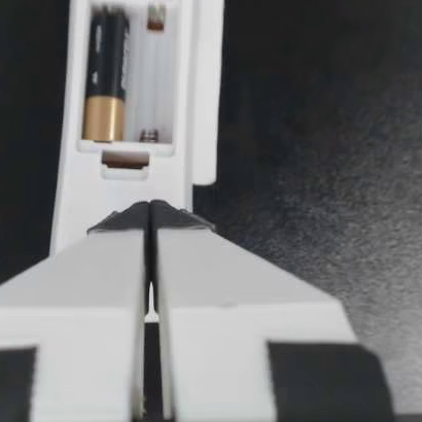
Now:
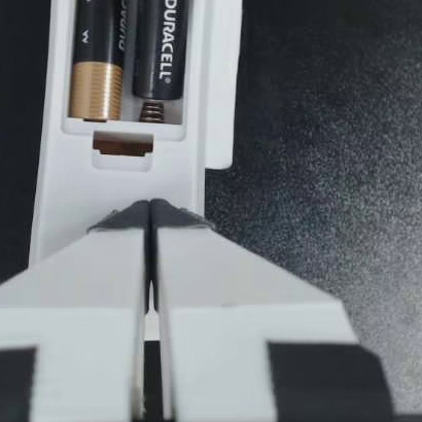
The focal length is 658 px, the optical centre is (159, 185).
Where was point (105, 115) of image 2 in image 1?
[111, 137]
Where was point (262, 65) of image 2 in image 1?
[238, 102]
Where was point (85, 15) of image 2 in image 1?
[95, 61]
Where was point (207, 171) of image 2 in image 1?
[194, 186]
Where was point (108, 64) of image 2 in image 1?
[113, 97]
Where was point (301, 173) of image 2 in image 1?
[271, 187]
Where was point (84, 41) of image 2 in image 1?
[94, 81]
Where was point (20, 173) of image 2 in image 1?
[42, 190]
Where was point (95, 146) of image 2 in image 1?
[103, 162]
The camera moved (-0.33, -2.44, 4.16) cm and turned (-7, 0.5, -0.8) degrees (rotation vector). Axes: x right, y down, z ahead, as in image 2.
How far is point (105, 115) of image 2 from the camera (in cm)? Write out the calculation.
Same point in image 1: (111, 137)
Lens distortion: small
Without the rotation = (111, 137) rotated by (7, -0.5, 0.8) degrees = (106, 54)
Shift in y = 54 − 115 = -61 px
Pixels from centre = 54 − 185 = -131 px
Depth = (focal length × move down − pixels from centre × move ahead) ÷ shift = (658 × (-2.44) − (-131) × 4.16) ÷ (-61) = (-1605.52 − (-544.96)) ÷ (-61) = -1060.56 ÷ (-61) = 17.4 cm
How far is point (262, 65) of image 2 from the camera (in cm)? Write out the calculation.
Same point in image 1: (238, 102)
Lens distortion: small
Without the rotation = (238, 102) rotated by (7, -0.5, 0.8) degrees = (236, 20)
Shift in y = 20 − 65 = -45 px
Pixels from centre = 20 − 185 = -165 px
Depth = (focal length × move down − pixels from centre × move ahead) ÷ shift = (658 × (-2.44) − (-165) × 4.16) ÷ (-45) = (-1605.52 − (-686.4)) ÷ (-45) = -919.12 ÷ (-45) = 20.4 cm
